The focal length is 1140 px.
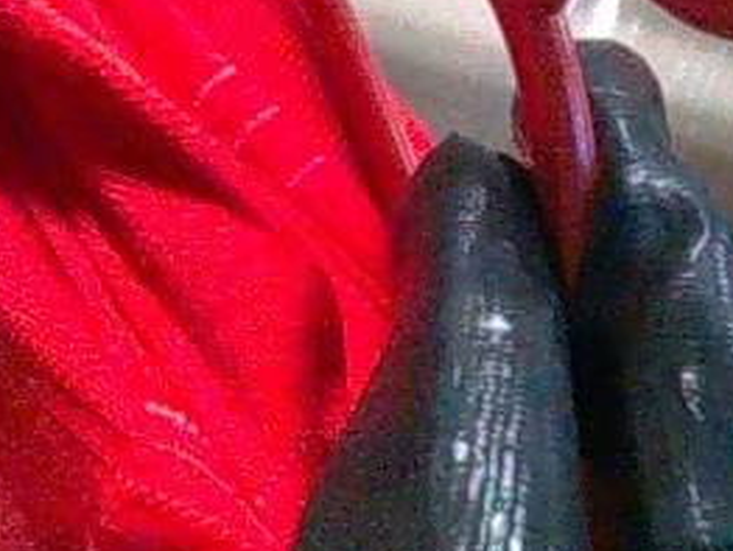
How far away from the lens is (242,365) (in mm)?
139

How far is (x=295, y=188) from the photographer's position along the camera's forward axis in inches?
5.69

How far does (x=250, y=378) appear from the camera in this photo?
13.9 cm

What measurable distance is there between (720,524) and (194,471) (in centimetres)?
8.2

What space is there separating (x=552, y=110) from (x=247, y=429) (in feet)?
0.22

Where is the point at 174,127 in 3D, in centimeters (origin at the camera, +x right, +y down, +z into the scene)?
(-2.4, -1.8, 14.3)

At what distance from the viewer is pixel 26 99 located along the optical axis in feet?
0.48

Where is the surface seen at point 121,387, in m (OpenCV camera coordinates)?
(-0.028, 0.013, 0.137)

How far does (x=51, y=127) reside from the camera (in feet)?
0.48

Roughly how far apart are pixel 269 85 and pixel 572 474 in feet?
0.31

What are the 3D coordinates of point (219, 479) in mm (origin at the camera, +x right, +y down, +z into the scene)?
(-16, 22, 132)

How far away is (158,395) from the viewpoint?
13.7cm

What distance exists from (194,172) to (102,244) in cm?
1.5

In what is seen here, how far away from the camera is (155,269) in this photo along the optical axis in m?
0.14

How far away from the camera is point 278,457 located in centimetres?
13.5

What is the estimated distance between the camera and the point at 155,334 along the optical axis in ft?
0.46
